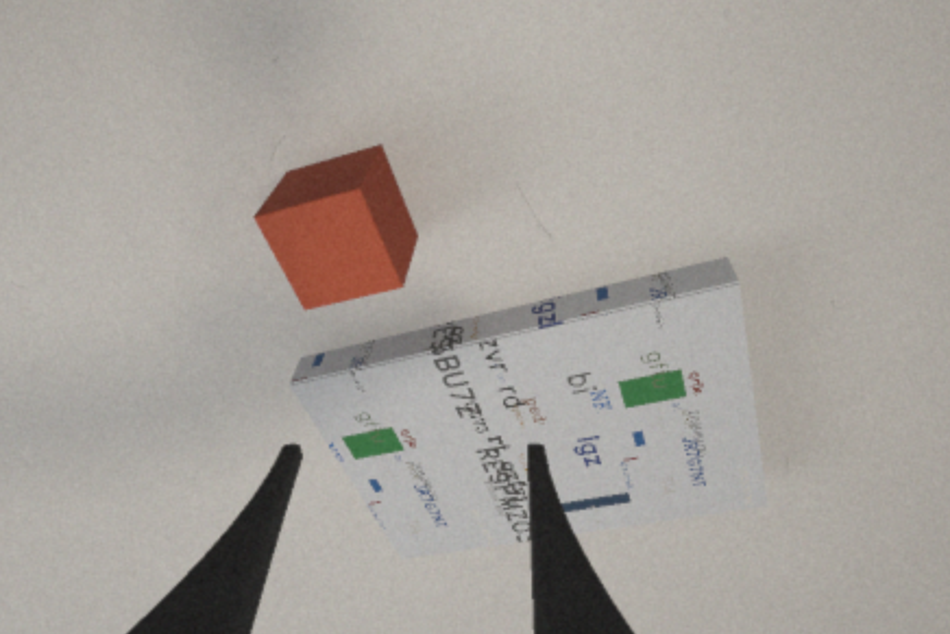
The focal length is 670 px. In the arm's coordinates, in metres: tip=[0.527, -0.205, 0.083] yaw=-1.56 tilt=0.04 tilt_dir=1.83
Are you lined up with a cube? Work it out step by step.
Cube: pixel (340, 229)
Spot straight below the gripper: (460, 213)
Offset right in the picture ≈ -0.036 m
Offset up in the picture ≈ 0.013 m (measured in the arm's xy plane; from this camera angle, the point appears below the landing spot)
Picture right, in the arm's axes = (cos(yaw), sin(yaw)) = (cos(-1.56), sin(-1.56)) = (0.011, -1.000)
Picture up, in the arm's axes = (-sin(yaw), cos(yaw)) = (1.000, 0.011)
Move = offset right × picture right + offset up × picture up = -0.036 × (0.011, -1.000) + 0.013 × (1.000, 0.011) = (0.013, 0.036) m
Target = tip + move = (0.527, -0.205) + (0.013, 0.036) = (0.540, -0.169) m
Distance to move = √(0.013² + 0.036²) = 0.038 m
Lined up (within 0.02 m)? 0.038 ≥ 0.02, so no
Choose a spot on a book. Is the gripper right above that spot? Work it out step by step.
Book: pixel (563, 382)
Spot straight below the gripper: (460, 213)
Offset right in the picture ≈ 0.042 m
Offset up in the picture ≈ -0.068 m
Picture right, in the arm's axes = (cos(yaw), sin(yaw)) = (cos(-1.56), sin(-1.56)) = (0.011, -1.000)
Picture up, in the arm's axes = (-sin(yaw), cos(yaw)) = (1.000, 0.011)
Move = offset right × picture right + offset up × picture up = 0.042 × (0.011, -1.000) + (-0.068) × (1.000, 0.011) = (-0.068, -0.043) m
Target = tip + move = (0.527, -0.205) + (-0.068, -0.043) = (0.459, -0.248) m
Distance to move = √((-0.068)² + (-0.043)²) = 0.080 m
Lined up (within 0.02 m)? 0.080 ≥ 0.02, so no
